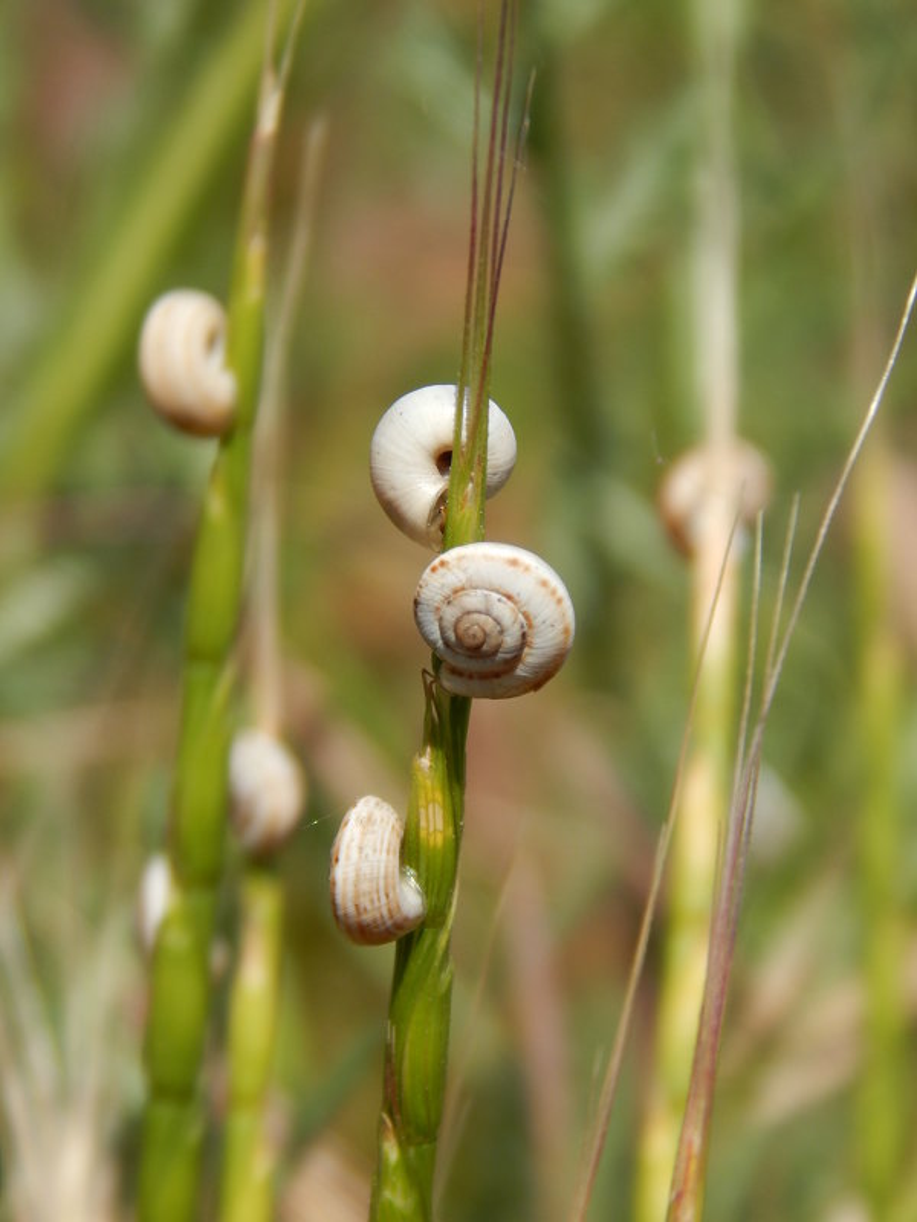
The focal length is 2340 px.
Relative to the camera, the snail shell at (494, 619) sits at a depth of 174 millimetres.
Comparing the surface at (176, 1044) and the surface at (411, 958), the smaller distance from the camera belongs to the surface at (411, 958).
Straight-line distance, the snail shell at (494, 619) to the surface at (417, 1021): 31 millimetres.
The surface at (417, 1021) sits 177 millimetres from the camera.
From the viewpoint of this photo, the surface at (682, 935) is 226 millimetres away.
